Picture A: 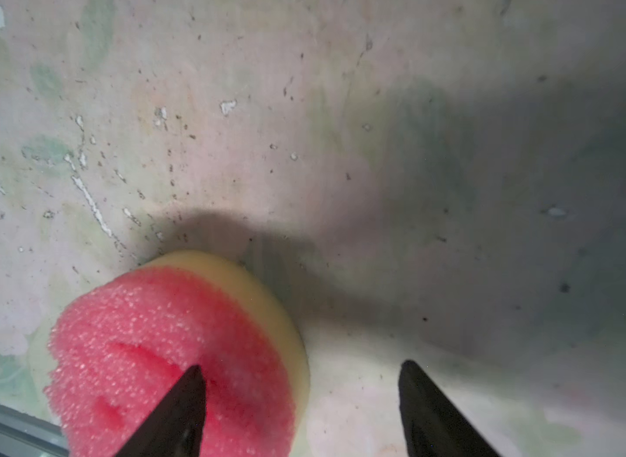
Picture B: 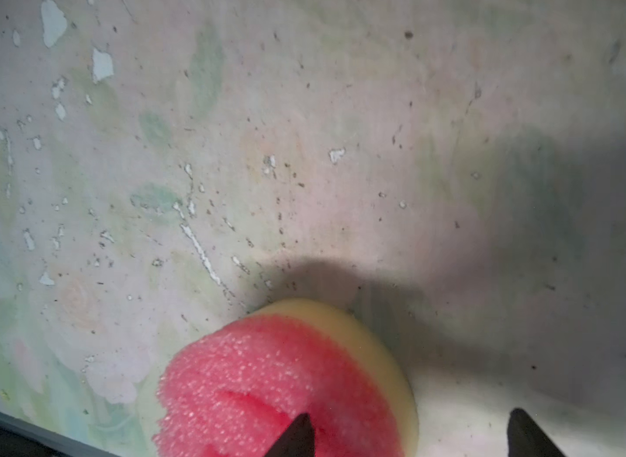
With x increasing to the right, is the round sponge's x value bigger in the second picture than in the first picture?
yes
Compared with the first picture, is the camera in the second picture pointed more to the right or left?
left
